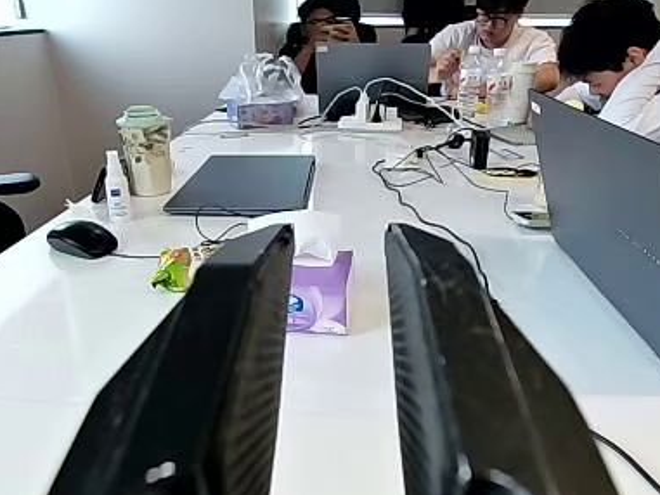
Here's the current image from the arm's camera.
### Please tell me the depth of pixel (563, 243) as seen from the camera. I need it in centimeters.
Around 74.1 centimeters.

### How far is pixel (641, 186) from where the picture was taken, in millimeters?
Maybe 467 millimeters.

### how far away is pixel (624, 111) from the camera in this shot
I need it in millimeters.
Depth: 1182 millimeters.

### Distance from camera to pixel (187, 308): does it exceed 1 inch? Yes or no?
yes

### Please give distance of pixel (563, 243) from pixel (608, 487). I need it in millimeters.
I'd say 755 millimeters.

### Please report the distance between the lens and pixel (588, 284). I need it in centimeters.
I'd say 66.7 centimeters.

